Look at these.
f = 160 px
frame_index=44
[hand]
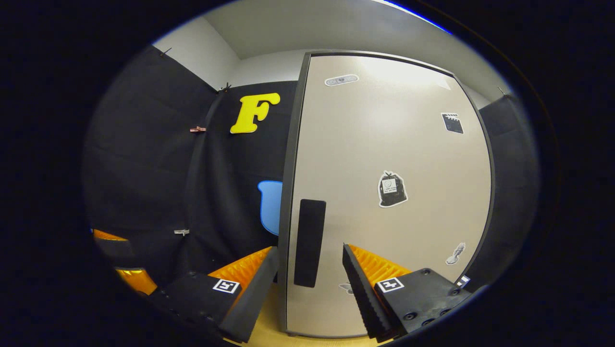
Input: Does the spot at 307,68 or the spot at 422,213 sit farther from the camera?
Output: the spot at 307,68
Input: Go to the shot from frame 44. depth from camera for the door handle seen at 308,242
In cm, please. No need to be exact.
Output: 17 cm
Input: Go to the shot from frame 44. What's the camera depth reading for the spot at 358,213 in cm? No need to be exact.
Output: 17 cm
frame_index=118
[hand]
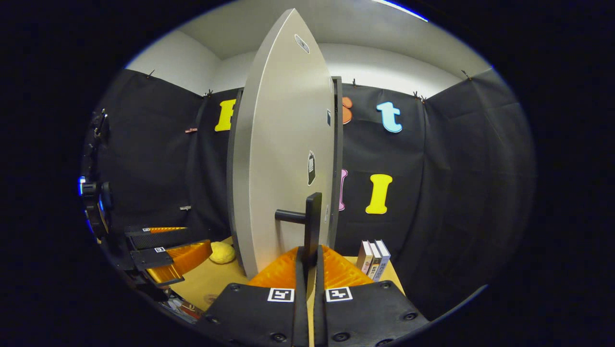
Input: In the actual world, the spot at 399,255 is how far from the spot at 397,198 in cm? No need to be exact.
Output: 47 cm
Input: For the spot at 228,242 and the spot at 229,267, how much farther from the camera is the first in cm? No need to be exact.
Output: 22 cm
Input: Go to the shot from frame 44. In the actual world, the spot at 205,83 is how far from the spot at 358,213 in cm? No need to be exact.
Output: 106 cm
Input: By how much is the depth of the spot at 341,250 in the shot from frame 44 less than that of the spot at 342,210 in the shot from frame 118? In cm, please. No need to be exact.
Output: 62 cm
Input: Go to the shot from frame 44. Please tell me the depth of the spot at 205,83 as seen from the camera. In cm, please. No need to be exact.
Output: 59 cm
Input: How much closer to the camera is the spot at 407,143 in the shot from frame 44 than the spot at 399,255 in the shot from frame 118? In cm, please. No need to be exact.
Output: 58 cm
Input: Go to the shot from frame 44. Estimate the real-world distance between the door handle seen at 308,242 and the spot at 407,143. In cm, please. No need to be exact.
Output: 19 cm
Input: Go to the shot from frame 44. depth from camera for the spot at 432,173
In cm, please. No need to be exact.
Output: 15 cm
